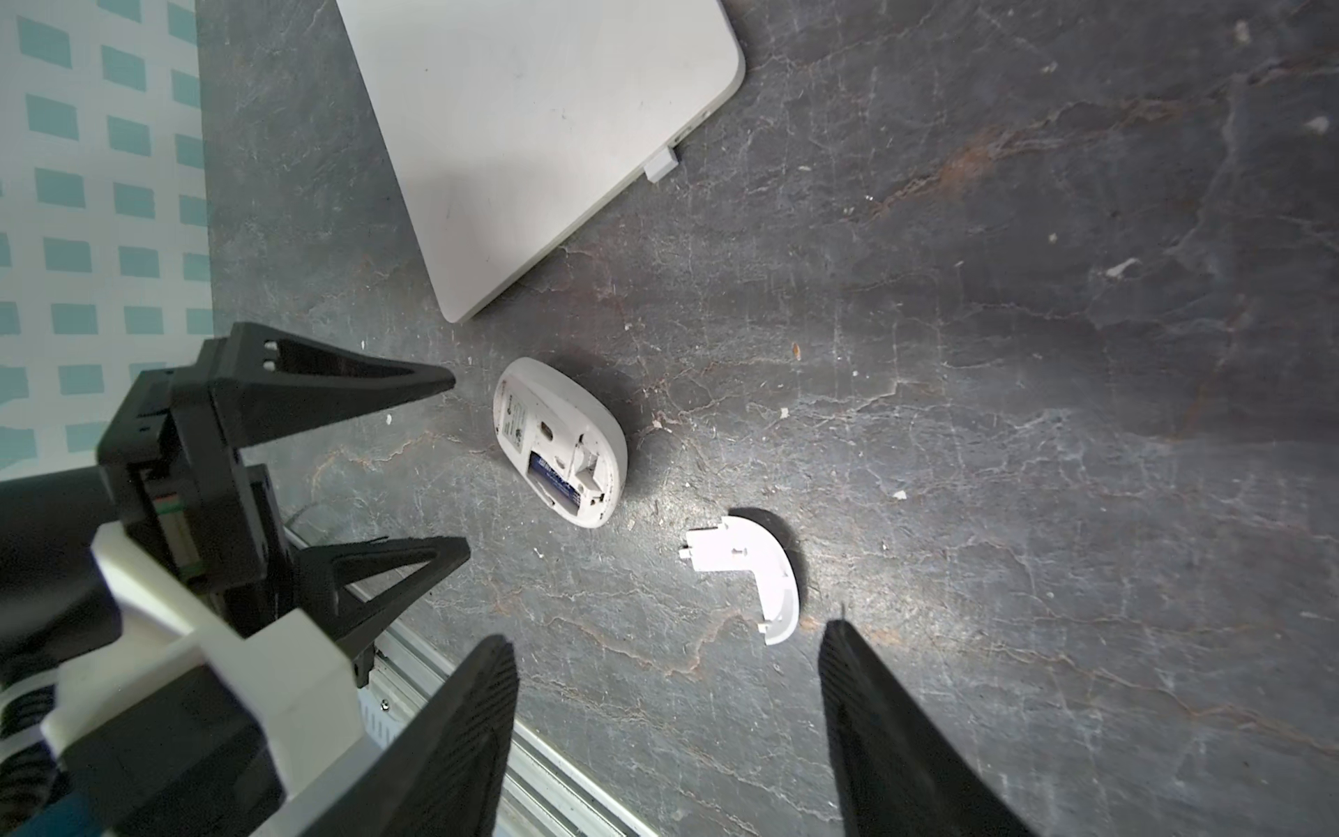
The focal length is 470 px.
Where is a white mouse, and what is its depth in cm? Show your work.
Position in the image: (560, 437)
Edge pixels: (499, 380), (618, 499)
Size in the image = √((618 - 499)² + (499 - 380)²) = 168 px
Physical size ≈ 9.1 cm
Distance from the camera = focal length · physical size / size in the image = 470 · 9.1 / 168 = 25.5 cm
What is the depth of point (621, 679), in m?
0.27
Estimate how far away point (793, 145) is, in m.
0.19
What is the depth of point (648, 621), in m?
0.25
